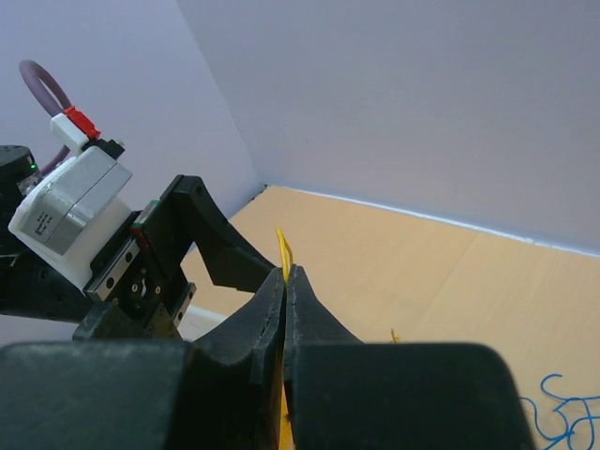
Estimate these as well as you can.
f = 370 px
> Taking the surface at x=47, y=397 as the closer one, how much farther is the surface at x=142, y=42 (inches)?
Approximately 26.3 in.
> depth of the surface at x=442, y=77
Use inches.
Approximately 18.5 in.
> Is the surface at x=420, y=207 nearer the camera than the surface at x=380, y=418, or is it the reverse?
The surface at x=380, y=418.
